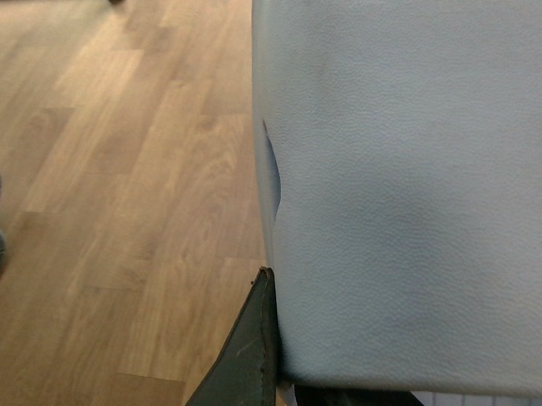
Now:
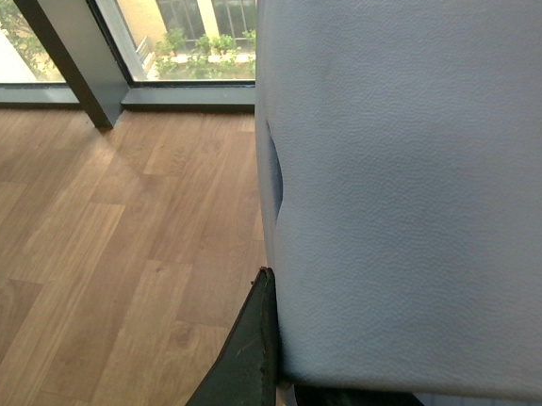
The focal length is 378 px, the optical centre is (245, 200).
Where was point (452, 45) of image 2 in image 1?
moved
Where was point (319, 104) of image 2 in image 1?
moved
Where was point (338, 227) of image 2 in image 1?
moved
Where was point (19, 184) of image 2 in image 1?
out of view
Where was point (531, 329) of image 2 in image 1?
on the gripper
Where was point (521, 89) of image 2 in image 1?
moved
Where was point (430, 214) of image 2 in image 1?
moved
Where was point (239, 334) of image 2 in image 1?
on the gripper
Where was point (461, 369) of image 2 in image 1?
on the gripper
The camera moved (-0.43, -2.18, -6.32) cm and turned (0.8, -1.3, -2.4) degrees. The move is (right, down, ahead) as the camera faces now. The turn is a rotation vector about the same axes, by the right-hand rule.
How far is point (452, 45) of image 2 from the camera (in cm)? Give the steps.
Same point in image 1: it moved, so can't triangulate
Estimated depth ~ 6.6 cm
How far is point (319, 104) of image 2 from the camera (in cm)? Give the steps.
Same point in image 1: it moved, so can't triangulate
Estimated depth ~ 7.0 cm
